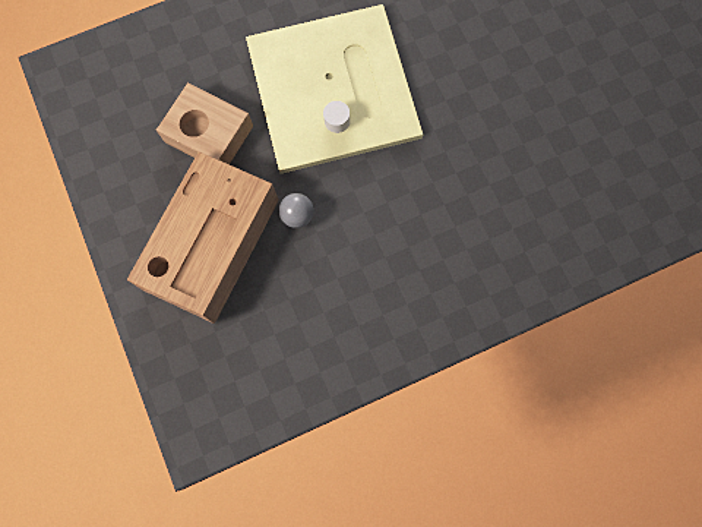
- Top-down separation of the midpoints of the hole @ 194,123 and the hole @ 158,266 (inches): 7.1
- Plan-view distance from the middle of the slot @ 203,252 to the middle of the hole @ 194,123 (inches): 6.5
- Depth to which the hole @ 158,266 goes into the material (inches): 1.0
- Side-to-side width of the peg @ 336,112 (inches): 1.2
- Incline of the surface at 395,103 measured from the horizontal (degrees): 0
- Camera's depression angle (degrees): 76
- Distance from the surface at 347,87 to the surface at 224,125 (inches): 6.2
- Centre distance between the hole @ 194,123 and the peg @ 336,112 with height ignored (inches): 6.6
